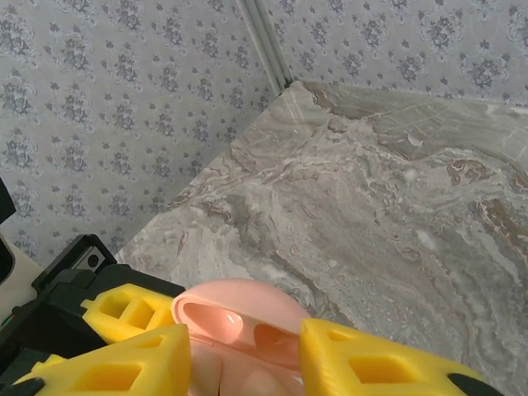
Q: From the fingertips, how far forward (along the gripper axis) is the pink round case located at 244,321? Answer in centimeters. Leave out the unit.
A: 0.6
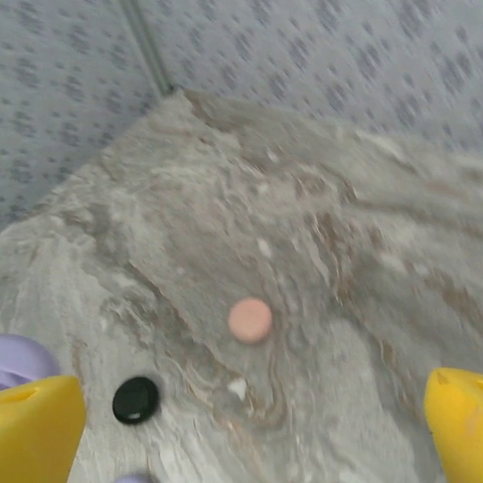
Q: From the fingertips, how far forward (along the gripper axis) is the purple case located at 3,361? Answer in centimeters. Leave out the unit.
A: 4.5
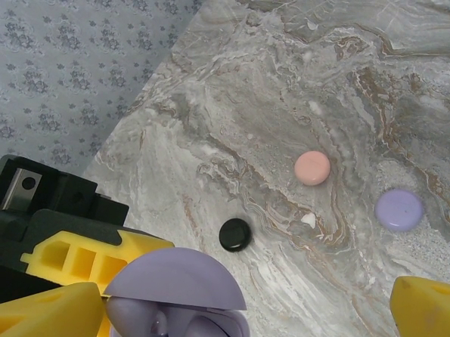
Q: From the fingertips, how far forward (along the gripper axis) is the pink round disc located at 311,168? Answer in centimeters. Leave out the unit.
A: 30.3
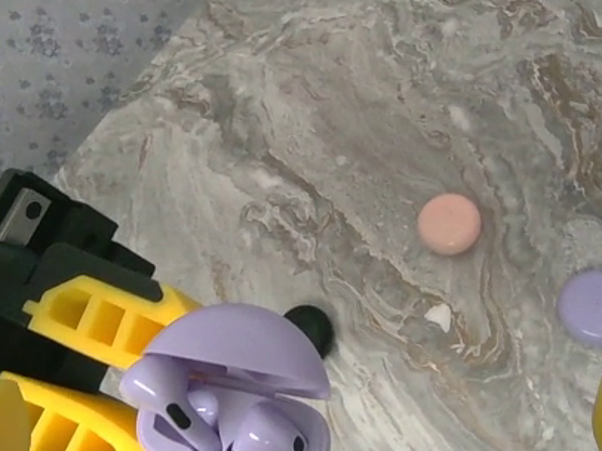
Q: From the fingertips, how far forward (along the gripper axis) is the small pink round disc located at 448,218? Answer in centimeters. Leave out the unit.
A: 32.4
